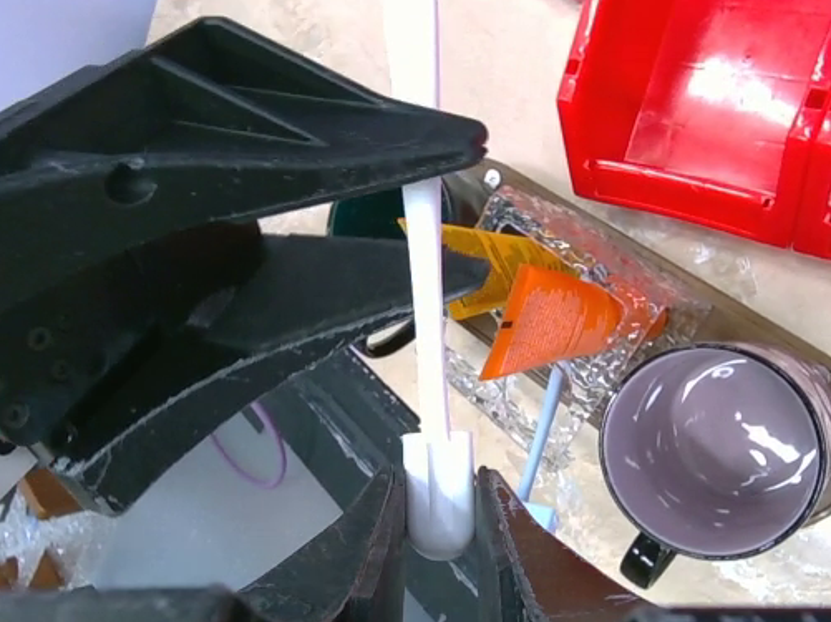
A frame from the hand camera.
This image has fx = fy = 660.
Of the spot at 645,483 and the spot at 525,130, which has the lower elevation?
spot at 525,130

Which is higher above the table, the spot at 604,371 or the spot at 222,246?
spot at 222,246

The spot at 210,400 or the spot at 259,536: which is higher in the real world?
spot at 210,400

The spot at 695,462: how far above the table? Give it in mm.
38

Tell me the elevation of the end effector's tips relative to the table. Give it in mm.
263

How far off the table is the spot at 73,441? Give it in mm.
307

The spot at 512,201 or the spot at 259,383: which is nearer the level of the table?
spot at 512,201

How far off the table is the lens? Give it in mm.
383

